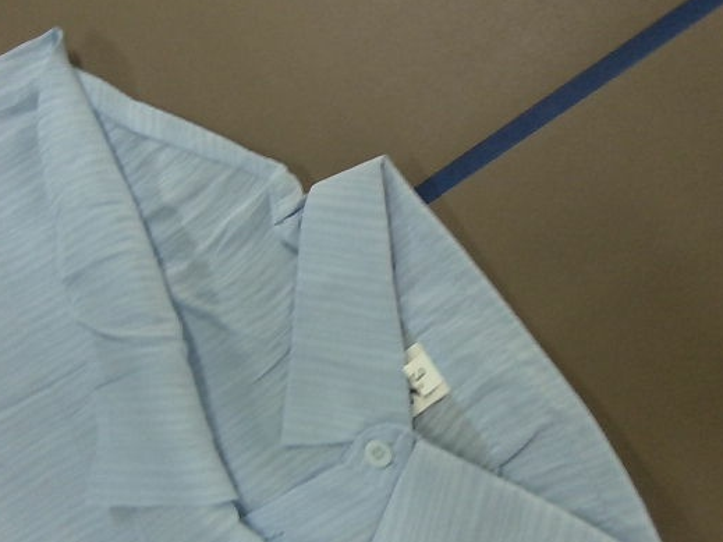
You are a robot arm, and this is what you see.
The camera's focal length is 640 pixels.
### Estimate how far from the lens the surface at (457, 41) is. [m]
About 0.287m from the camera.

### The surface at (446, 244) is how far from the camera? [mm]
That's 277mm.

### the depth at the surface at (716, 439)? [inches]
Roughly 9.5in from the viewpoint.

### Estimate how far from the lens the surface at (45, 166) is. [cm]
It's about 35.3cm away.

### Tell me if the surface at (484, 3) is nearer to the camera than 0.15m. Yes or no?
No.

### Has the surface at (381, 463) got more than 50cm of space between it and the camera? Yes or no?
No.

